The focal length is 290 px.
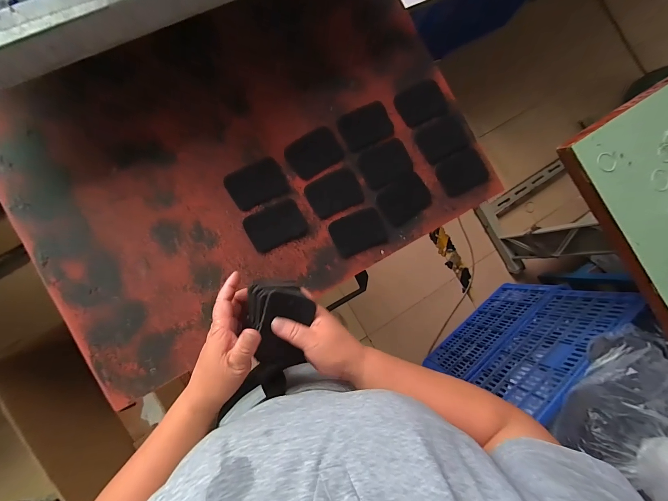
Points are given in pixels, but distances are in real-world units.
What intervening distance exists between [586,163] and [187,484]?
88.6 centimetres

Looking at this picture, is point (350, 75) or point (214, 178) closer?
point (214, 178)

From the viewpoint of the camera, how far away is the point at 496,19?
132.2 centimetres

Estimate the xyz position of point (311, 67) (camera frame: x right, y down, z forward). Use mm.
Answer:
(-39, -308, 495)

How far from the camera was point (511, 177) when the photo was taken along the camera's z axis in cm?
142.4

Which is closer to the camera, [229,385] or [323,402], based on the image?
[323,402]

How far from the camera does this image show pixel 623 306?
0.832 metres

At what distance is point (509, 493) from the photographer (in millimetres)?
201

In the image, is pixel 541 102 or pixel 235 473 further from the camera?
pixel 541 102

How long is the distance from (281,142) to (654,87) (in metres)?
0.914

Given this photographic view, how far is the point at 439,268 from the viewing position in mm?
1341

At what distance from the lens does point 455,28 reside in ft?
4.285

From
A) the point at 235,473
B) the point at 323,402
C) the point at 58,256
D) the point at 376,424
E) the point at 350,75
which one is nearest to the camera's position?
the point at 235,473

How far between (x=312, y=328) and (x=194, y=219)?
10.13 inches

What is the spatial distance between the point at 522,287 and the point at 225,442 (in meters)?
1.313

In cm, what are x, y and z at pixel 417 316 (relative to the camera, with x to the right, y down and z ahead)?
(37.2, 29.4, 131.2)

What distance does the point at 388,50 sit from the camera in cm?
50.4

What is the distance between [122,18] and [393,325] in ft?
4.057

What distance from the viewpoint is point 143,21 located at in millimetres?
368

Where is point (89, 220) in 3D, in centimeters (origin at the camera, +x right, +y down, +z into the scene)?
(-36.1, -4.4, 43.5)

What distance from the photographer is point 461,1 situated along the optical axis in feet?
3.989

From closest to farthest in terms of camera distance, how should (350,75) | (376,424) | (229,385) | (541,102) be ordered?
(376,424) → (229,385) → (350,75) → (541,102)

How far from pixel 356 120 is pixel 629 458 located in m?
0.786
